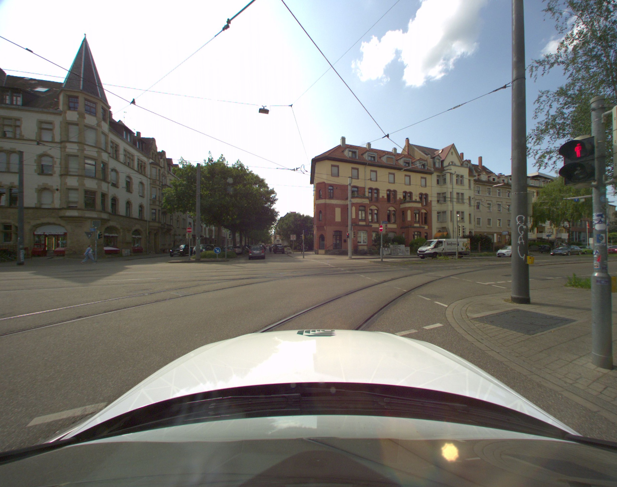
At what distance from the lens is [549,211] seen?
127 ft

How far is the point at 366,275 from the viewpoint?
11.0 meters

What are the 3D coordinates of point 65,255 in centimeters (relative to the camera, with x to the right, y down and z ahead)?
(-2672, 148, 2491)

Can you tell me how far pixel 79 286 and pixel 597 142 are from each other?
13.8 metres

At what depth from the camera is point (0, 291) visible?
782 centimetres

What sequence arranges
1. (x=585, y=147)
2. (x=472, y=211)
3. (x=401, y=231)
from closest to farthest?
(x=585, y=147) → (x=401, y=231) → (x=472, y=211)

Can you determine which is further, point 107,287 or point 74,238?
point 74,238

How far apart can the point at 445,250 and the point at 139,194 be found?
4350cm

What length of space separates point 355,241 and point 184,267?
78.0 ft

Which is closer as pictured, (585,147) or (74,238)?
(585,147)

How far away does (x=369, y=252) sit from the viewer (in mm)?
30399

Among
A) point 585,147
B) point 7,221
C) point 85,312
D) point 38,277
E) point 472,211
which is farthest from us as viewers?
point 472,211

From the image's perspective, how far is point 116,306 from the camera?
575 cm

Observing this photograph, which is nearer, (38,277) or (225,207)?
(38,277)

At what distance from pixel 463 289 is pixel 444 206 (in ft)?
133

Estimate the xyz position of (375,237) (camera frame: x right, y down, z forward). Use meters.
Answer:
(9.78, -0.75, 35.77)

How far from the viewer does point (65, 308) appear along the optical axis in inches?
220

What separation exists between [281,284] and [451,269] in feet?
35.8

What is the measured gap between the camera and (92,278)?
1049cm

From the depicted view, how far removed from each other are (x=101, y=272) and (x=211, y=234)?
6805 centimetres

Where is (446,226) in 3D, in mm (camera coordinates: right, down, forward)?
(24391, -2822, 41992)

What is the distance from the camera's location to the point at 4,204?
25.1 m

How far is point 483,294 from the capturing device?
7145mm
